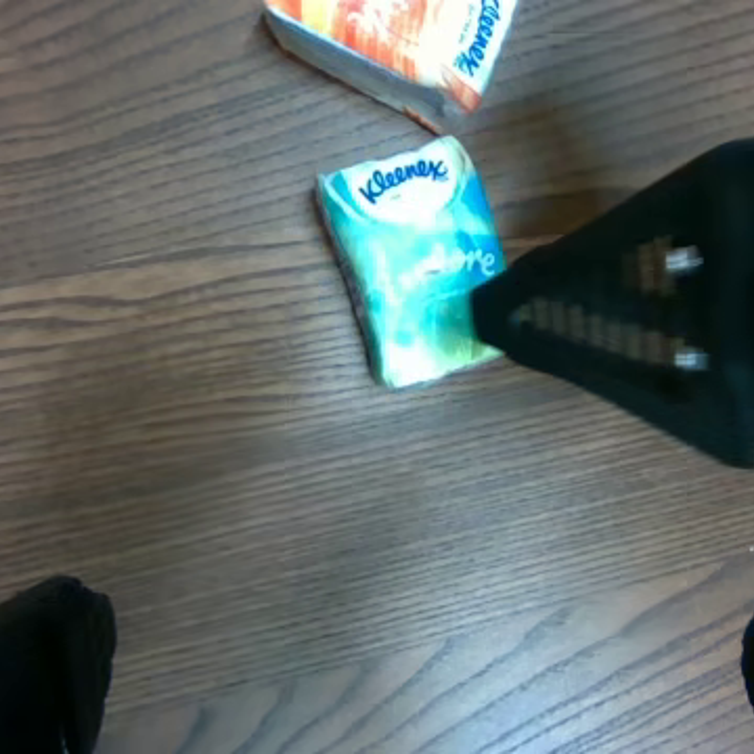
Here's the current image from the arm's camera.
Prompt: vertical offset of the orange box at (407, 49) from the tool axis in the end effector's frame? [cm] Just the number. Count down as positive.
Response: -7.2

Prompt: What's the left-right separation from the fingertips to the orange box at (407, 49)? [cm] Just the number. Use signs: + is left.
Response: 0.4

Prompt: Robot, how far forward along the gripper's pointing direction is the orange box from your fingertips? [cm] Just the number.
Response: 16.9

